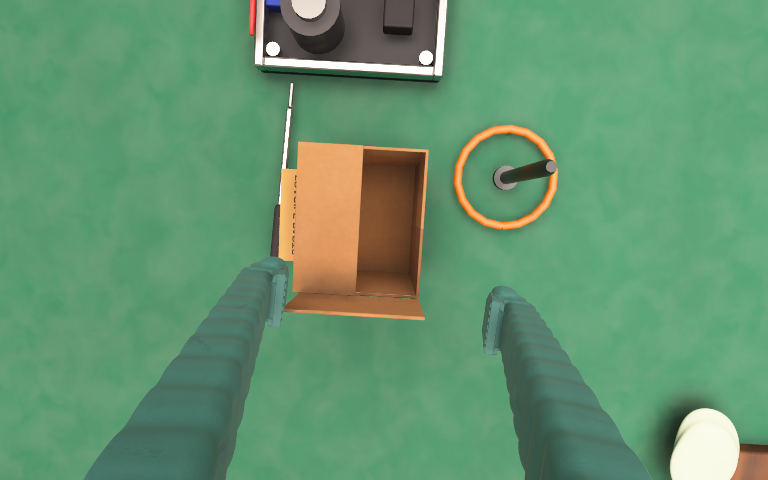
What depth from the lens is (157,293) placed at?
1.625 feet

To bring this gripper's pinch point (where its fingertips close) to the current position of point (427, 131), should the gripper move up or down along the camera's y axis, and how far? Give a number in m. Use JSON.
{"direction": "up", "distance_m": 0.184}

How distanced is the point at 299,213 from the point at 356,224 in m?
0.054

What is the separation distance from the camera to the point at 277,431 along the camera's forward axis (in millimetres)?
510

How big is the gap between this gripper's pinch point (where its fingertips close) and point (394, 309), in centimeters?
2.3

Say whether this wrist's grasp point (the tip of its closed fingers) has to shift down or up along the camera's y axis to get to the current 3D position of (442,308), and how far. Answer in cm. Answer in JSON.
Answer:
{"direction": "down", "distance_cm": 4.0}

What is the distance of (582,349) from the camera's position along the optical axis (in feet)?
1.632

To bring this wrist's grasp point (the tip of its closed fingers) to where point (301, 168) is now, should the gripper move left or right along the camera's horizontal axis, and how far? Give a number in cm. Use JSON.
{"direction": "left", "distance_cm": 7.7}

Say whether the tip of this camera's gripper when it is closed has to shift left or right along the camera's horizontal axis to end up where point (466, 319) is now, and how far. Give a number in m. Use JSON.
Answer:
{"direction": "right", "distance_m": 0.106}

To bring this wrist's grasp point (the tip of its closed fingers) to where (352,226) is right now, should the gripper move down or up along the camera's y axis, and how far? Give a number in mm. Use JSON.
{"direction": "up", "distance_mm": 61}

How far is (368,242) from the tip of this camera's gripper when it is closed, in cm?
19.2

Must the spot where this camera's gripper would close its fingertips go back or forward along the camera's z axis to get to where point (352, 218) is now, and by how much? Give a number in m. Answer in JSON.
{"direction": "forward", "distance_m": 0.053}

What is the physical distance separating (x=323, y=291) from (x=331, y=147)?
0.134 m

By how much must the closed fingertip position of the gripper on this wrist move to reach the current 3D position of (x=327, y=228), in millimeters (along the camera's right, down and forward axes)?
(-54, -59, 54)

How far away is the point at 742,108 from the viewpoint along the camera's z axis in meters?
0.470

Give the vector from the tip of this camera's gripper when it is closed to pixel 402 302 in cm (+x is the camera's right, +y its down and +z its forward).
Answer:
(1.5, 0.8, 4.5)

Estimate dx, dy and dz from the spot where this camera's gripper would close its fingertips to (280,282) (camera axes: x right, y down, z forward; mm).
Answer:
(-72, -19, -39)

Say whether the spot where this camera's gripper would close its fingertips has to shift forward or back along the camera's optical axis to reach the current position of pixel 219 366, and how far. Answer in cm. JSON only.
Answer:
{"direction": "back", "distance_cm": 18.2}

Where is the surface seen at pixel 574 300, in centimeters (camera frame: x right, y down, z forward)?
(24.6, 7.8, 49.2)

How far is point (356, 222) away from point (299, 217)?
5.3 cm
